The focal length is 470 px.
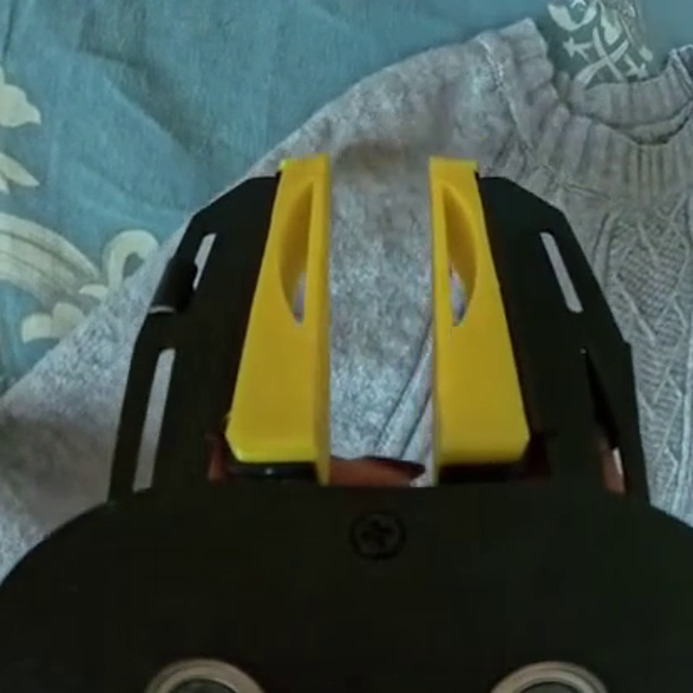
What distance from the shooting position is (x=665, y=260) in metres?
0.344

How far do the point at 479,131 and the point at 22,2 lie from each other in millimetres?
273

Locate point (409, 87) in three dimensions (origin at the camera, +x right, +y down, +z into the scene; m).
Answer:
(0.034, -0.139, 0.227)

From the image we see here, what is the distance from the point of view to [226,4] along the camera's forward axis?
201 millimetres

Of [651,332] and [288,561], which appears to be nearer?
[288,561]

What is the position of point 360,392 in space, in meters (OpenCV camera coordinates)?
(0.008, 0.026, 0.274)

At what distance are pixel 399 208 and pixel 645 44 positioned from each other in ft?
0.958

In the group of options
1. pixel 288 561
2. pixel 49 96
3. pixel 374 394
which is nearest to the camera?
pixel 288 561

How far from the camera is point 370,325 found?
265 mm

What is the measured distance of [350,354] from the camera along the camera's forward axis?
0.267m

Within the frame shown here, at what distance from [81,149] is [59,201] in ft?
0.095

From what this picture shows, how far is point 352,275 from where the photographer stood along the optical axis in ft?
0.836

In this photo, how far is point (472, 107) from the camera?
244 mm

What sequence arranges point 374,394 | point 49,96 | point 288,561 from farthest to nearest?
point 374,394
point 49,96
point 288,561

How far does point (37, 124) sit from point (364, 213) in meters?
0.181

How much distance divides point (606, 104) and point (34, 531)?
0.453 meters

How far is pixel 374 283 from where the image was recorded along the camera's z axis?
25.9 centimetres

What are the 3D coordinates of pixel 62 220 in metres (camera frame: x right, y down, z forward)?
(-0.147, -0.054, 0.213)

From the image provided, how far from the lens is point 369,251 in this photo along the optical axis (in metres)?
0.252

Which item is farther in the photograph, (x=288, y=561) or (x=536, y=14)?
(x=536, y=14)

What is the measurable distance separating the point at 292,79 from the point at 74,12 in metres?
0.127

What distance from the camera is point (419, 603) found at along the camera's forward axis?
0.177 ft
